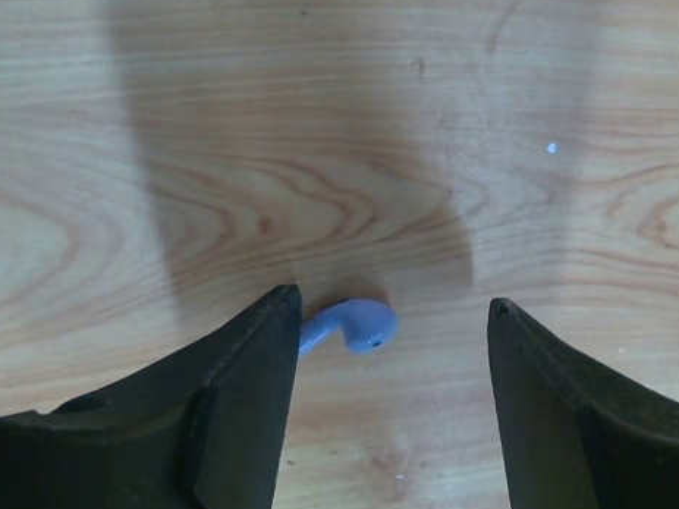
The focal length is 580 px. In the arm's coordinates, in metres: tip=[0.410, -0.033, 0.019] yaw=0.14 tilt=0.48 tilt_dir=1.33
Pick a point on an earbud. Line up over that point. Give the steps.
Earbud: pixel (365, 321)
Where the gripper would land: (385, 288)
Offset right in the image ≈ -0.007 m
Offset up in the image ≈ -0.006 m
Image right, in the arm's axes = (cos(yaw), sin(yaw)) = (cos(0.14), sin(0.14)) = (0.990, 0.140)
Image up, in the arm's axes = (-sin(yaw), cos(yaw)) = (-0.140, 0.990)
Move = offset right × image right + offset up × image up = -0.007 × (0.990, 0.140) + (-0.006) × (-0.140, 0.990) = (-0.006, -0.007) m
Target = tip + move = (0.410, -0.033) + (-0.006, -0.007) = (0.404, -0.040) m
Distance to move = √((-0.006)² + (-0.007)²) = 0.009 m
Lined up before moving (within 0.02 m)? 0.009 < 0.02, so yes
